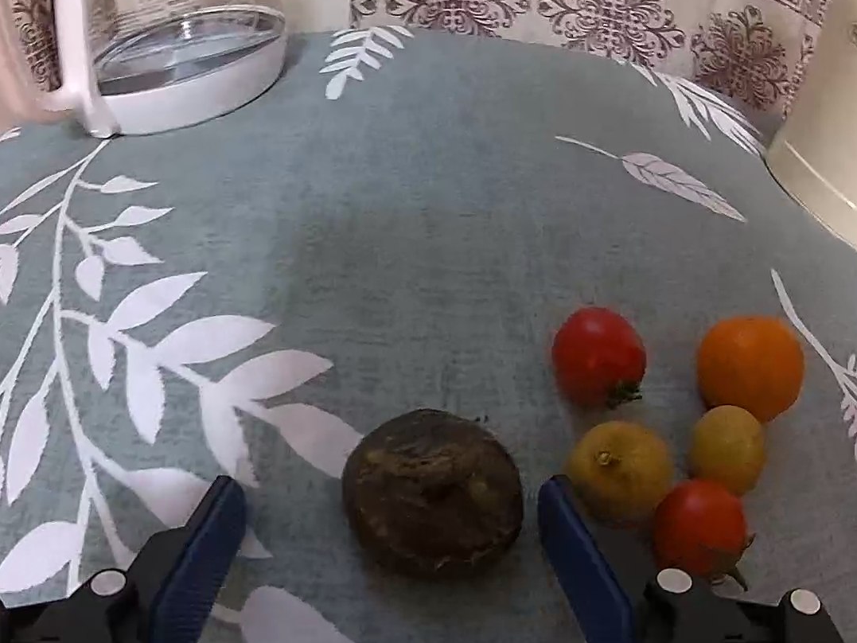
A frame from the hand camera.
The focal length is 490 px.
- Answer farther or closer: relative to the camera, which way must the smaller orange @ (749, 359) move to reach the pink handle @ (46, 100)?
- Farther.
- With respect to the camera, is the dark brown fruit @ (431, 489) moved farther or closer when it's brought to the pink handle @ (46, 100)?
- Farther.
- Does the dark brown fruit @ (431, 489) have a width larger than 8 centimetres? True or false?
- False.
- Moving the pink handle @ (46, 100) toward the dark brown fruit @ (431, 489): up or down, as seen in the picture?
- Down.
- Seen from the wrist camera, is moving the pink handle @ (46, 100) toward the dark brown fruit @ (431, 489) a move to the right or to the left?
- Right.
